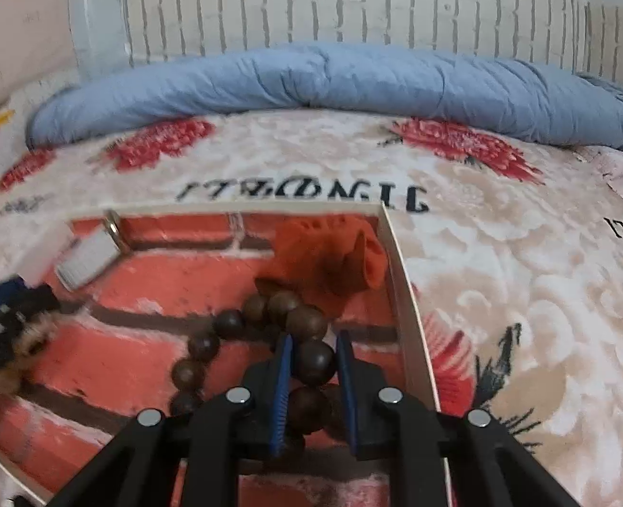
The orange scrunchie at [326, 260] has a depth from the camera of 14.6 centimetres.
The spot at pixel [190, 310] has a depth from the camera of 18.3 centimetres.
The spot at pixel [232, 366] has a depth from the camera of 15.3 centimetres.
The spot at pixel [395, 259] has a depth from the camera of 18.3 centimetres.
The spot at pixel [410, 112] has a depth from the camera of 53.2 centimetres.
